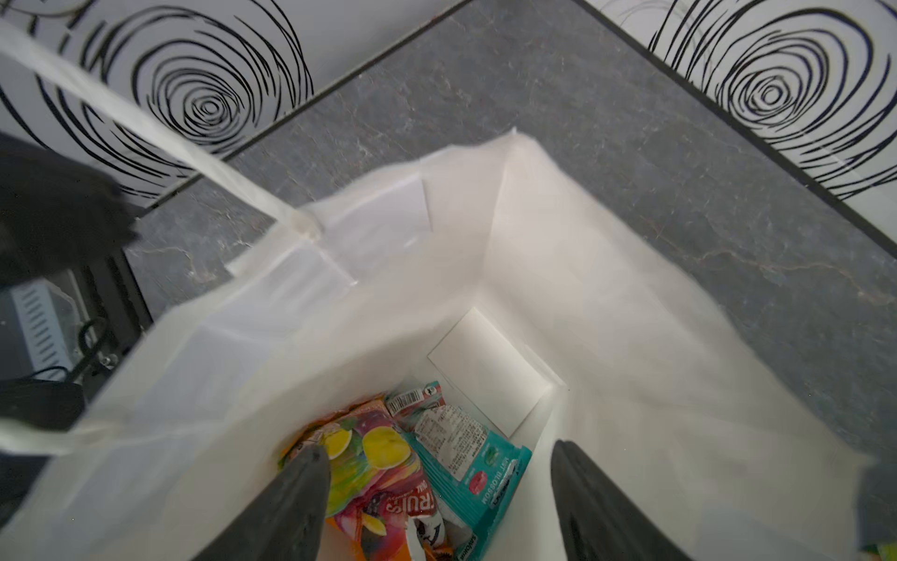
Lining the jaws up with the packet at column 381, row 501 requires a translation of 0.040 m to the left and 0.128 m down.
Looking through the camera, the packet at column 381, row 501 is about 0.208 m away.
